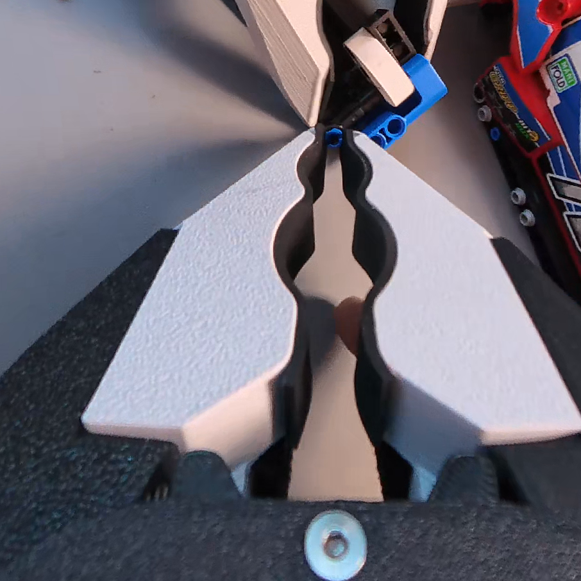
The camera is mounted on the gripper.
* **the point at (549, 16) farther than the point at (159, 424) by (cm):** 6.7
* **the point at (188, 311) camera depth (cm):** 8.3
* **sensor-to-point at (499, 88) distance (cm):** 15.9
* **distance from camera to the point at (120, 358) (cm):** 7.8
